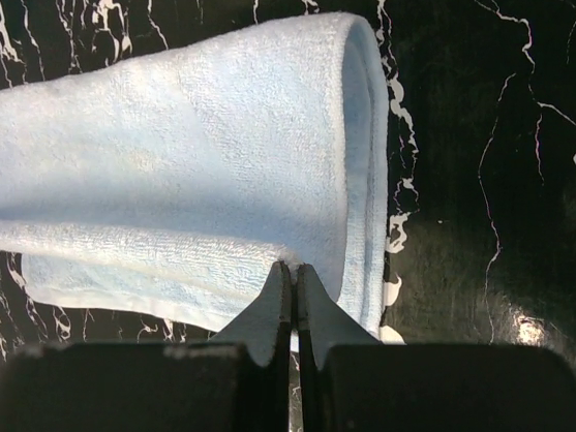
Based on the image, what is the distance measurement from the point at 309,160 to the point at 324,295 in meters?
0.082

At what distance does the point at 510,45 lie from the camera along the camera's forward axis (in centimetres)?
16.4

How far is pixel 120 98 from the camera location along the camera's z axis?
0.786 ft

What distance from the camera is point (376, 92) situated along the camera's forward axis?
18.9cm

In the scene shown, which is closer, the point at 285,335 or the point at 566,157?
the point at 285,335

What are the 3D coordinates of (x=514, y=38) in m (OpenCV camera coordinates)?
(0.093, -0.073, 0.163)

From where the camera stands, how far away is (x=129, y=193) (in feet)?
0.820

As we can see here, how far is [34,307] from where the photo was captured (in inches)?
16.39

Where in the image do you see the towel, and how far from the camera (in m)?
(192, 165), 0.219 m

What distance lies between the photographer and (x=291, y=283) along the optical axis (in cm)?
12.4

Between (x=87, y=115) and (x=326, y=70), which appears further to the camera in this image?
(x=87, y=115)

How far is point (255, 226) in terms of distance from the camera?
19.5 centimetres

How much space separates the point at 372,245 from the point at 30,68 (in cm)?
31.1

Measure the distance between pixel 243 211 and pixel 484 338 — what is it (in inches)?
5.28

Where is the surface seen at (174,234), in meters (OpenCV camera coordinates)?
(-0.050, 0.008, 0.180)

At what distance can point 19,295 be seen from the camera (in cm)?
42.7

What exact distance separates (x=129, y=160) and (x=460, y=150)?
18.4 cm

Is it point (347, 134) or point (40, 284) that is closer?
point (347, 134)
